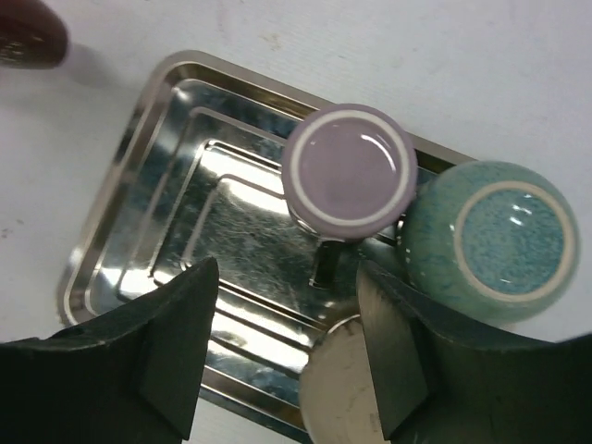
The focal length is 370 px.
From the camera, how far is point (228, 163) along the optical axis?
30.6 centimetres

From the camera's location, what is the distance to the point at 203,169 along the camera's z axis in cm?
30.6

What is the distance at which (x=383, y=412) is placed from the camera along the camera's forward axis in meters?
0.106

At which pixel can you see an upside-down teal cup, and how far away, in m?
(486,240), 0.211 m

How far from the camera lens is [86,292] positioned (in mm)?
304

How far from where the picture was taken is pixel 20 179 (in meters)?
0.314

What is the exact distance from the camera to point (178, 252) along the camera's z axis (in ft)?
0.994

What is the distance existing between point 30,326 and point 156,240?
0.131 m

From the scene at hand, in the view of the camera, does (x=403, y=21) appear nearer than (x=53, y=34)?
No

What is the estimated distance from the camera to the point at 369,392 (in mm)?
202

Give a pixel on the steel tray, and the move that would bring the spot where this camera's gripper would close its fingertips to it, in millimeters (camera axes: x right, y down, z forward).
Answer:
(129, 240), offset (-135, -2, 156)

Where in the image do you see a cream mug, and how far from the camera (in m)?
[342, 392], 0.207 m

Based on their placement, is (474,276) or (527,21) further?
(527,21)

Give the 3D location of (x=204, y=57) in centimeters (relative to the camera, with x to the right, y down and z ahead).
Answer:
(-7.5, -13.7, 30.5)

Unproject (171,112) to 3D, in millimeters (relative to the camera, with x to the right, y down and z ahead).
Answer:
(-105, -93, 310)

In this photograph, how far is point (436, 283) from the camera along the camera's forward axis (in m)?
0.220

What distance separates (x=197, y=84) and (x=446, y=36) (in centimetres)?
21.5

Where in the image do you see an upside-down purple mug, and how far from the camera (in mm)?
[350,171], 216 mm

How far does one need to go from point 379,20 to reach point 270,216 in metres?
0.191

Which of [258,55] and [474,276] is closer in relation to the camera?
[474,276]

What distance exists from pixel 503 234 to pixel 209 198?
21.6 cm
